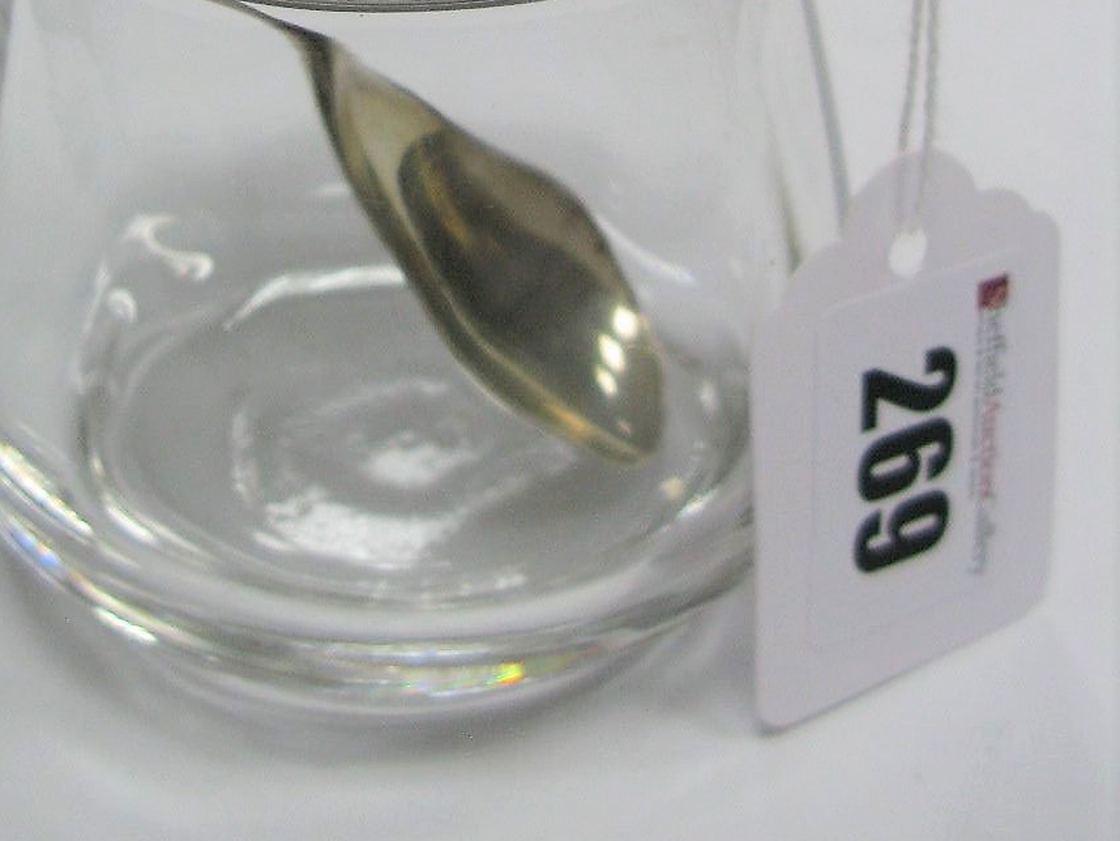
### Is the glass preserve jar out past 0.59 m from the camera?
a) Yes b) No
b

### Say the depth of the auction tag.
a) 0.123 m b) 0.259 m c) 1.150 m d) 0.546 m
b

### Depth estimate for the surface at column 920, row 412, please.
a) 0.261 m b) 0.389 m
a

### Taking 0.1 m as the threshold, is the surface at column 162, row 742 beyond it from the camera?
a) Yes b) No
a

